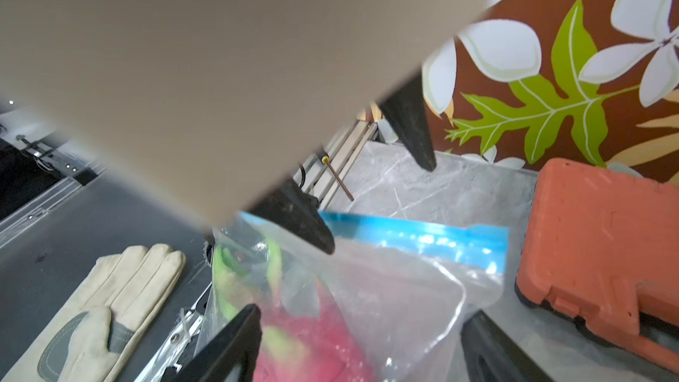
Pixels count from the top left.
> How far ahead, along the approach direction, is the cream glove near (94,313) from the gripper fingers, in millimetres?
Around 144 millimetres to go.
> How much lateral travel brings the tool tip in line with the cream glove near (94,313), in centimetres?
Approximately 33.4 centimetres to the left.
